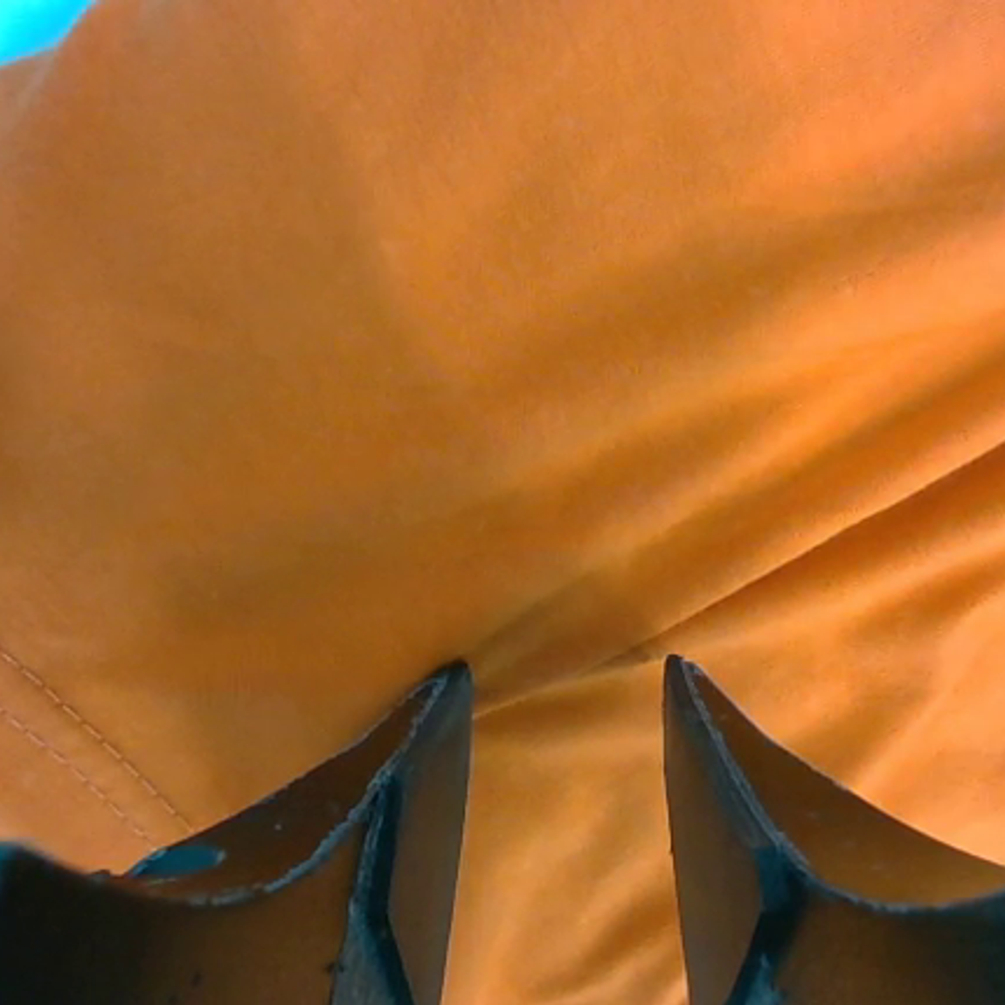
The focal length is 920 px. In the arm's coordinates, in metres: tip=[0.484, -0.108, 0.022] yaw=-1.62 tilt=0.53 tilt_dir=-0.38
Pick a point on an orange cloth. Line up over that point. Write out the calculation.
Orange cloth: pixel (286, 356)
Spot straight below the gripper: (558, 669)
Error right in the picture ≈ -0.037 m
Error up in the picture ≈ 0.053 m
Picture right, in the arm's axes = (cos(yaw), sin(yaw)) = (cos(-1.62), sin(-1.62)) = (-0.049, -0.999)
Picture up, in the arm's axes = (-sin(yaw), cos(yaw)) = (0.999, -0.049)
Move = error right × picture right + error up × picture up = -0.037 × (-0.049, -0.999) + 0.053 × (0.999, -0.049) = (0.055, 0.034) m
Goal = tip + move = (0.484, -0.108) + (0.055, 0.034) = (0.539, -0.074) m
Length of the move = √(0.055² + 0.034²) = 0.065 m
Already lined up (within 0.02 m)? 0.065 ≥ 0.02, so no
